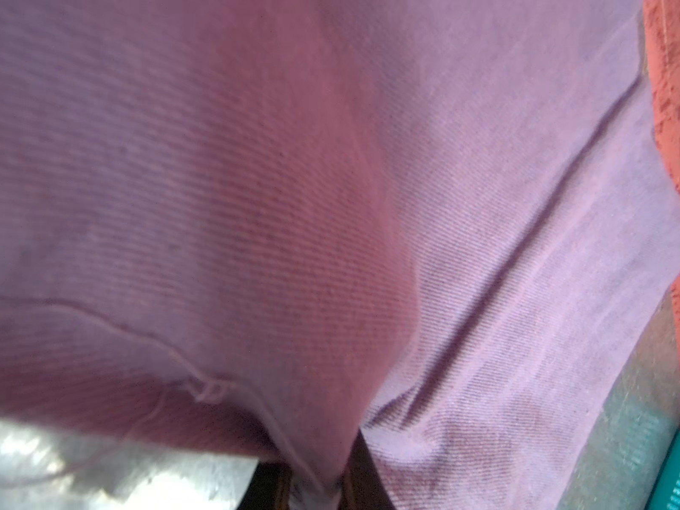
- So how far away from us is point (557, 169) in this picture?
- 0.117 m
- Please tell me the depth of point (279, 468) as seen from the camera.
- 0.067 m
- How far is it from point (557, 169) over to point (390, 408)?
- 0.104 m
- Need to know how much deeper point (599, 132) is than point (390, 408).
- 0.026 m
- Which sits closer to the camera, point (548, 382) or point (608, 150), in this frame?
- point (608, 150)
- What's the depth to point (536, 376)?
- 0.141 m
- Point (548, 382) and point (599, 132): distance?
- 0.107 m
